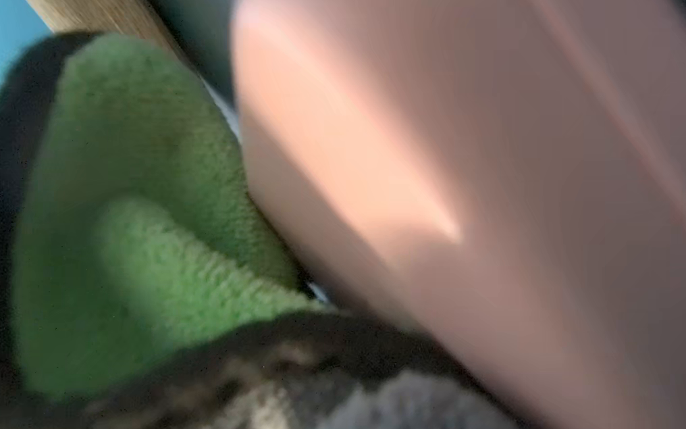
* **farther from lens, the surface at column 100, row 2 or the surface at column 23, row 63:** the surface at column 100, row 2
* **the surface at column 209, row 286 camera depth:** 2.9 inches
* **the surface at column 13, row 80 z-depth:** 3.0 inches
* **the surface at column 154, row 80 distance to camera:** 3.3 inches
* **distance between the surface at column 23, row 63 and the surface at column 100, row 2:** 5.2 inches
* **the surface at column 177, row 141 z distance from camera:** 3.4 inches
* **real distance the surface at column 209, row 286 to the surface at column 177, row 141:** 1.1 inches
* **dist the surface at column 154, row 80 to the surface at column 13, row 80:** 0.7 inches
